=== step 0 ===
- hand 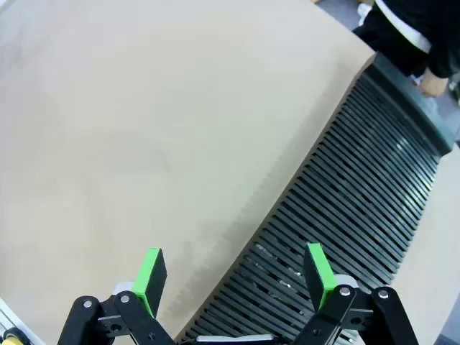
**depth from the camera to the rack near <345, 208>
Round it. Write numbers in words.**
twenty-four centimetres

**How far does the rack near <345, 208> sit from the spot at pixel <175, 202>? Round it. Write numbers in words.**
seventeen centimetres

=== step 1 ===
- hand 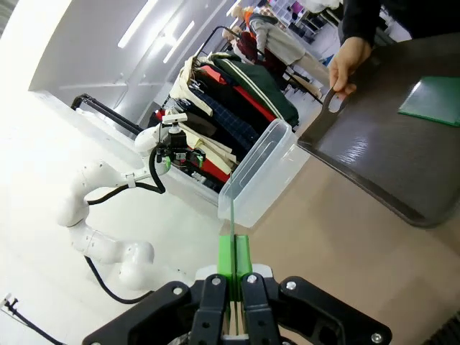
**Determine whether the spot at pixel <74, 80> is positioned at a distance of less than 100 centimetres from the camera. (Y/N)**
N

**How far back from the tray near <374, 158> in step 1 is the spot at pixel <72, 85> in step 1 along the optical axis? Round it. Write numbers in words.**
one hundred ninety-nine centimetres

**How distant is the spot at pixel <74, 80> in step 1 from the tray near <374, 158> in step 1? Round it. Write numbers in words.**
two hundred eighty-nine centimetres

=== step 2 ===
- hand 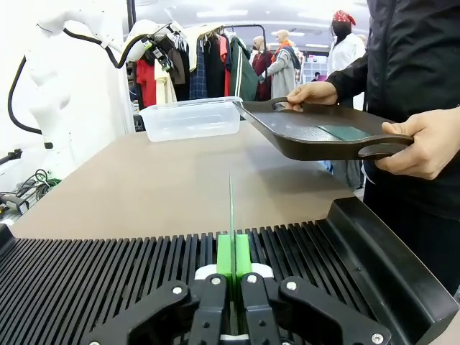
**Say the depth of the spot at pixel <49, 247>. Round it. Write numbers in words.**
twenty-five centimetres

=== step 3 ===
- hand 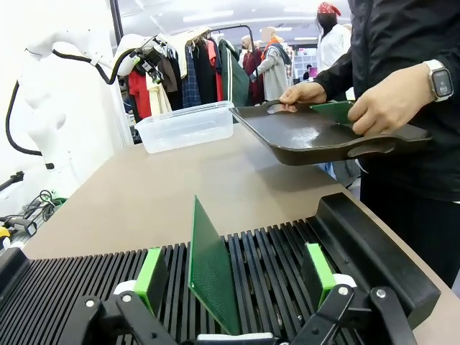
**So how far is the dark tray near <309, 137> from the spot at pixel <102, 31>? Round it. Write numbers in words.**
two hundred seventeen centimetres

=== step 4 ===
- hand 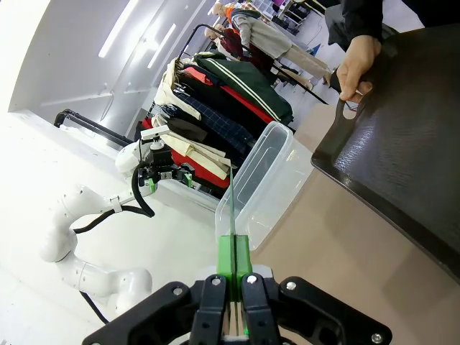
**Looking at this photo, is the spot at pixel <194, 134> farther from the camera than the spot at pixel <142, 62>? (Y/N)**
N

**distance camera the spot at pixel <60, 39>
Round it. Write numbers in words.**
one hundred sixty-eight centimetres

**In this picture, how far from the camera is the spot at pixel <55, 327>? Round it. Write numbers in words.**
two hundred centimetres

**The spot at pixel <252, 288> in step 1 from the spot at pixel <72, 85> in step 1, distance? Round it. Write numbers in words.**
two hundred ninety-nine centimetres

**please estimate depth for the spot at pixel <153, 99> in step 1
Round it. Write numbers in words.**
six hundred three centimetres

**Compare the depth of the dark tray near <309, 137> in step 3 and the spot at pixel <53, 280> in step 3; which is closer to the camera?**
the spot at pixel <53, 280> in step 3

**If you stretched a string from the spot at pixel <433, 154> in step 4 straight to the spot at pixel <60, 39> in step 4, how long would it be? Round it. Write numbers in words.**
two hundred fifty-three centimetres

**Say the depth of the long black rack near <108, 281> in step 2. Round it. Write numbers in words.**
twenty centimetres

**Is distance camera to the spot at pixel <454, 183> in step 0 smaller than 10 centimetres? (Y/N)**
N

